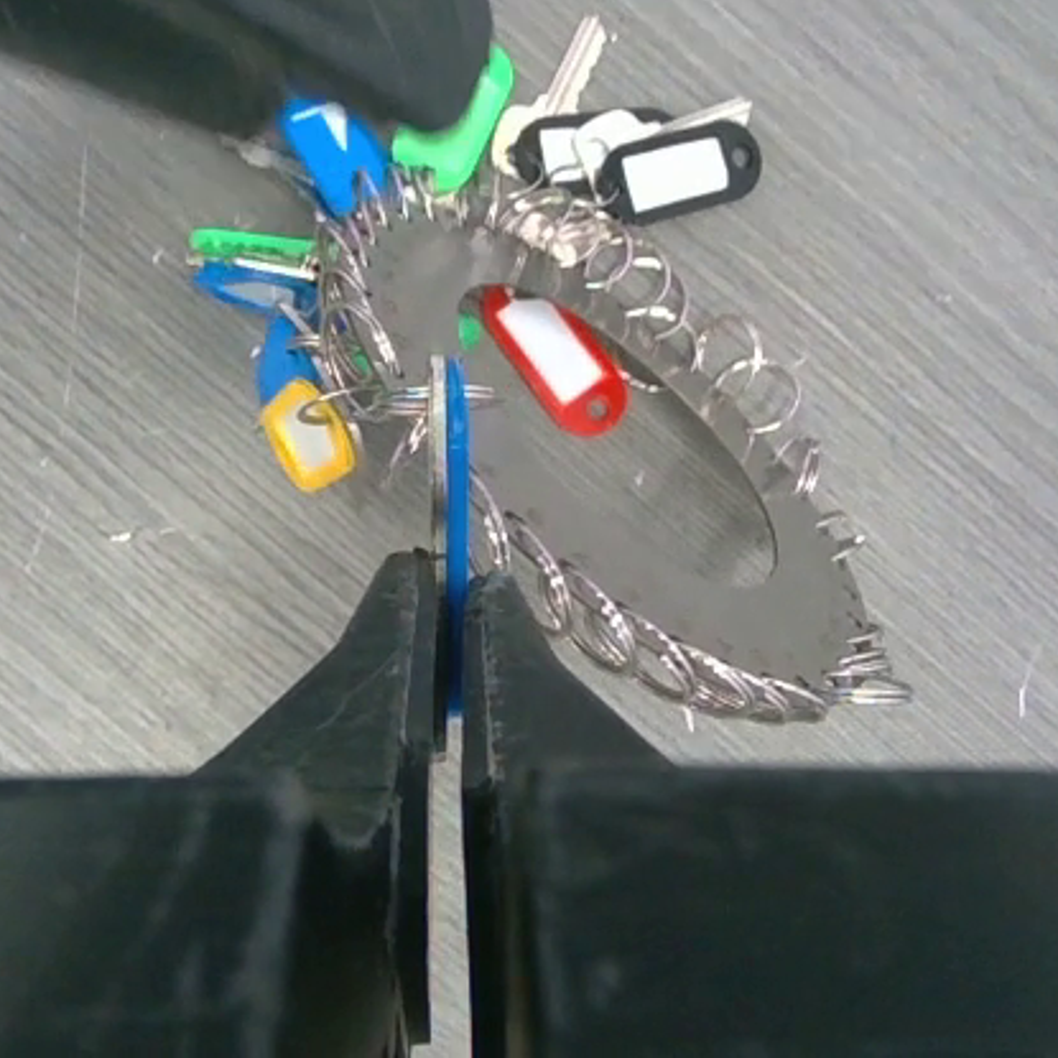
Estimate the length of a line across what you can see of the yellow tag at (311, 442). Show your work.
Physical span ≈ 2.5 cm
Opposite edges: (282, 389), (332, 480)
Apparent span = √((332 − 282)² + (480 − 389)²) = 104 px
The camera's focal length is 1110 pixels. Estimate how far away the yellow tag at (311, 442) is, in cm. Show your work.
Depth = focal length × physical span / apparent span = 1110 × 2.5 / 104 = 26.7 cm
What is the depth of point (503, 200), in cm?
28.3
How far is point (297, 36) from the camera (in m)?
0.092
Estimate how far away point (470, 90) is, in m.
0.105
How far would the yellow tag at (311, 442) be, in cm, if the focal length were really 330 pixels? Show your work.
Depth = focal length × physical span / apparent span = 330 × 2.5 / 104 = 7.9 cm
